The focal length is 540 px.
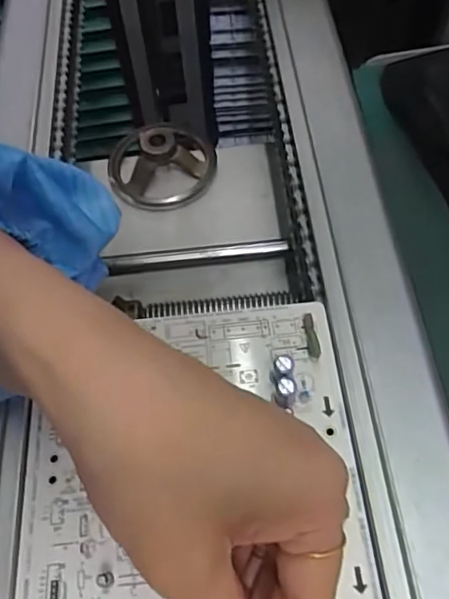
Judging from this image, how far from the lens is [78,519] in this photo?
25.1 cm

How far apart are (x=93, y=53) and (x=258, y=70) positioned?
224 millimetres

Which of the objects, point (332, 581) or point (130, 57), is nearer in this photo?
point (332, 581)

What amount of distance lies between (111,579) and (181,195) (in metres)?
0.30

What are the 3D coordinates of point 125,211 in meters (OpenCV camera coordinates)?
(-0.085, -0.076, 0.459)

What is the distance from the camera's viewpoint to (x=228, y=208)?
45.1 centimetres

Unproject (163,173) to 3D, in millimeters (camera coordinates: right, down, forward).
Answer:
(-54, -111, 470)

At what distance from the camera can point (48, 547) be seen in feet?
0.81

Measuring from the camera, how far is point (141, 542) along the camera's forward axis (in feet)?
0.51

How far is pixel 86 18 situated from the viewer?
639mm

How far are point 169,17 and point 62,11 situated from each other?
37.96 inches

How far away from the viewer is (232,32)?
22.75 inches

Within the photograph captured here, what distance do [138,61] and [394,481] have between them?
623mm

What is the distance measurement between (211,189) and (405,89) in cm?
18.1

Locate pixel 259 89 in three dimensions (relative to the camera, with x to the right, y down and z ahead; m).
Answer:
(0.042, -0.252, 0.641)

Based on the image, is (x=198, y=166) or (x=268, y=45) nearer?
(x=268, y=45)

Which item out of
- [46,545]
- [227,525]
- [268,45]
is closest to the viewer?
[227,525]

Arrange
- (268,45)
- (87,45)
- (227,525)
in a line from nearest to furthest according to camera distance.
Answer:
(227,525) < (268,45) < (87,45)

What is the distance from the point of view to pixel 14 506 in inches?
9.93

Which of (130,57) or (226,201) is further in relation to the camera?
(130,57)

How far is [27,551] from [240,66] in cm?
53.8

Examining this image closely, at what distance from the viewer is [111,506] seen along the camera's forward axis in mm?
155

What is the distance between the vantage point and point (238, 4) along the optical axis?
56.0 centimetres
